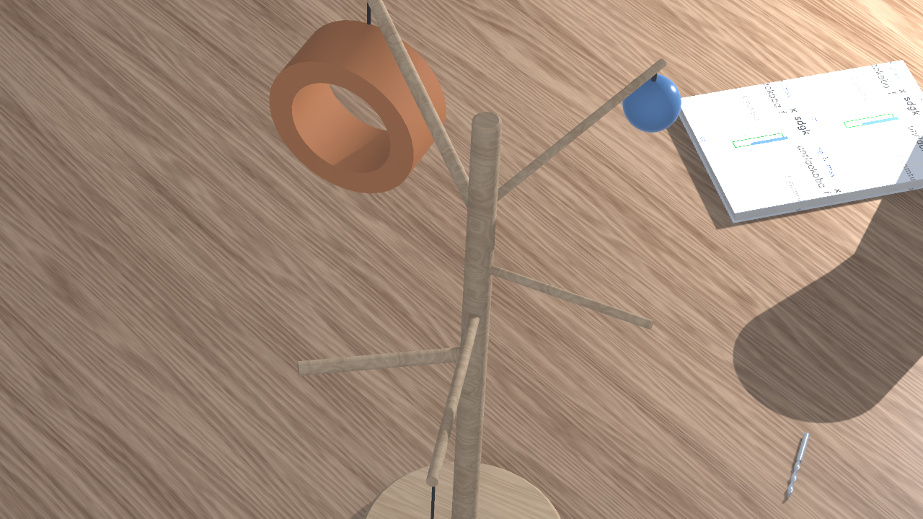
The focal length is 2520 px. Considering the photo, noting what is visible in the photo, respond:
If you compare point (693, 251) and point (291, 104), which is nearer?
point (291, 104)

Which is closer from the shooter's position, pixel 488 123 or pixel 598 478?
pixel 488 123

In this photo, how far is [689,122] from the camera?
86.03 inches

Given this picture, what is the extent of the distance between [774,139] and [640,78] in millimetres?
527

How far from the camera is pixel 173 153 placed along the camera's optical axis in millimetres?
2153

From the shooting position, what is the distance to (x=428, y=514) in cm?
187.4

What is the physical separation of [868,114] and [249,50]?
0.551 meters

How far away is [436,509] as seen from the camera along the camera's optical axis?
1878 mm

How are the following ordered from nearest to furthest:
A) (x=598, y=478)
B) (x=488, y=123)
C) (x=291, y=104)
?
(x=488, y=123) < (x=291, y=104) < (x=598, y=478)

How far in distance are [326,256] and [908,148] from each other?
20.25 inches

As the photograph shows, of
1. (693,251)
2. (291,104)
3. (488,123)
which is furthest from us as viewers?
(693,251)

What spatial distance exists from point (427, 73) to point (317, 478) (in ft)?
1.230

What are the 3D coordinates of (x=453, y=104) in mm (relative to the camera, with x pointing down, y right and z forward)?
(-136, -7, 2208)

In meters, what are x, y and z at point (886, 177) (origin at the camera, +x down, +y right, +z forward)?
(-0.070, 0.362, 2.146)

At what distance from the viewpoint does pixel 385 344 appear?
2.010m

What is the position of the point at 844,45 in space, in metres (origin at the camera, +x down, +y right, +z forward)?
(-0.194, 0.347, 2.282)

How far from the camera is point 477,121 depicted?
1.554 metres

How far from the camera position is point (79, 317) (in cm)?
201.8

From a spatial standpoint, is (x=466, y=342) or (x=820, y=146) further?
(x=820, y=146)

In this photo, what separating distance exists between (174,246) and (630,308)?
378 mm

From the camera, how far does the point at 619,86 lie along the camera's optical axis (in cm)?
223.3

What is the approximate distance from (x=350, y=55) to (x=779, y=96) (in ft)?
2.118

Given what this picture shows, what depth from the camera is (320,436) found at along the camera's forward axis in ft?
6.368
